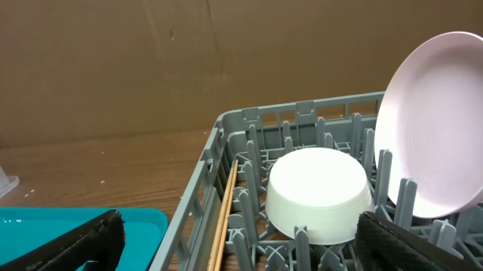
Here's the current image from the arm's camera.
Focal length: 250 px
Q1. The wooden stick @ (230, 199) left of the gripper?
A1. Yes

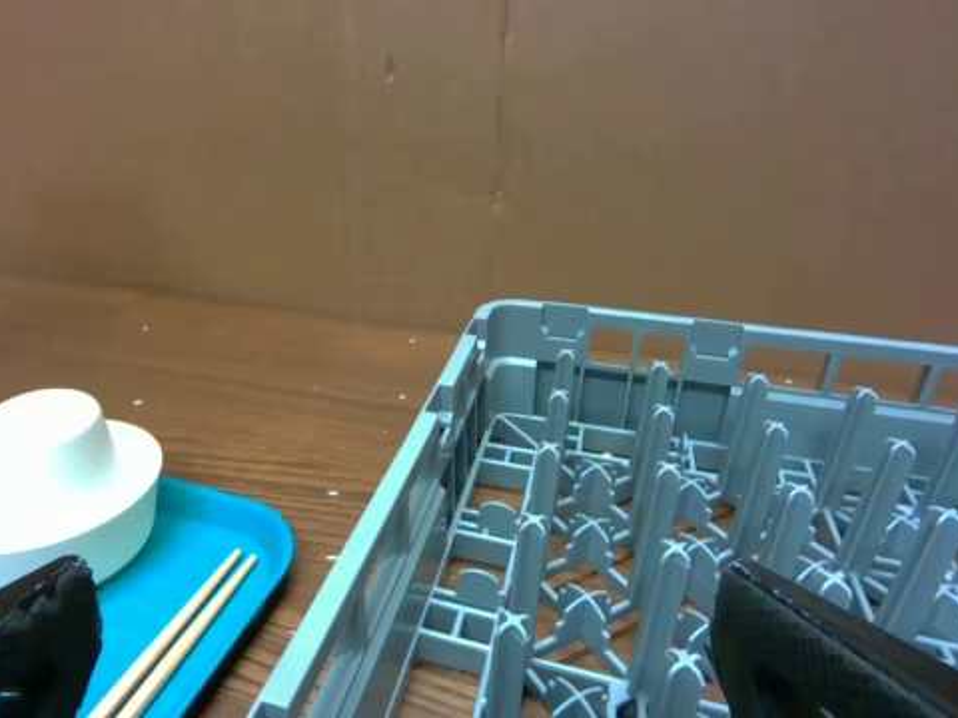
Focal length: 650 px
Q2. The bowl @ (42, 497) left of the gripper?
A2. Yes

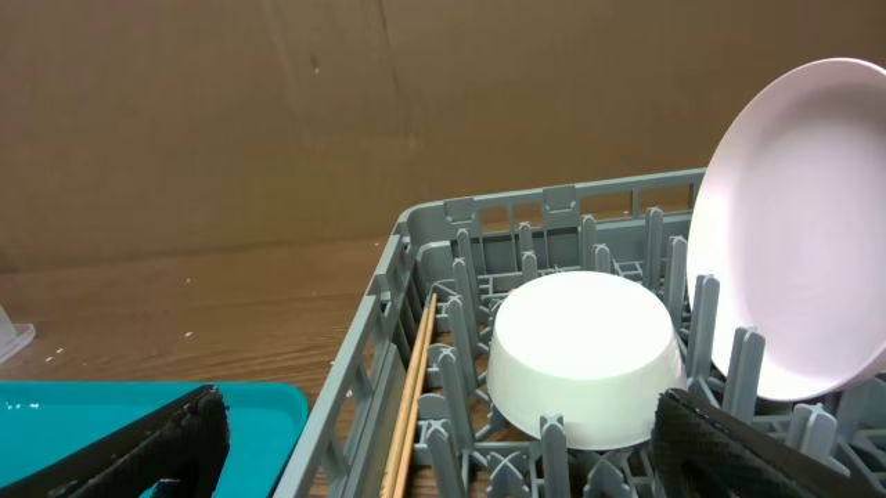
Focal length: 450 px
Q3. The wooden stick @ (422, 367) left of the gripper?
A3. Yes

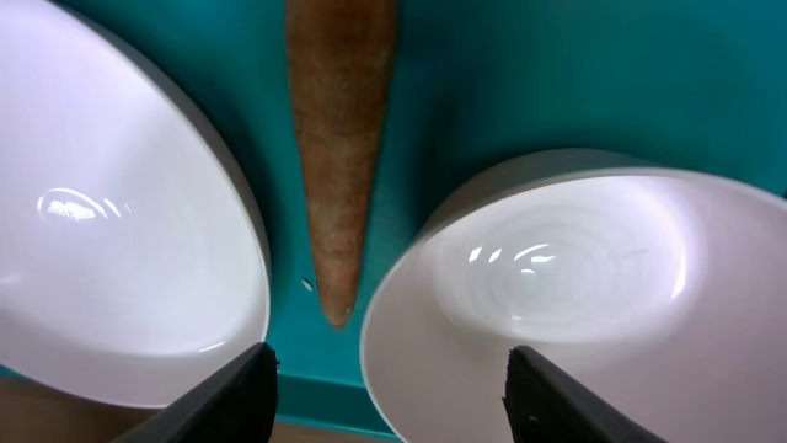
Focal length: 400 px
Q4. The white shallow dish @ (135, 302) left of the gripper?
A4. Yes

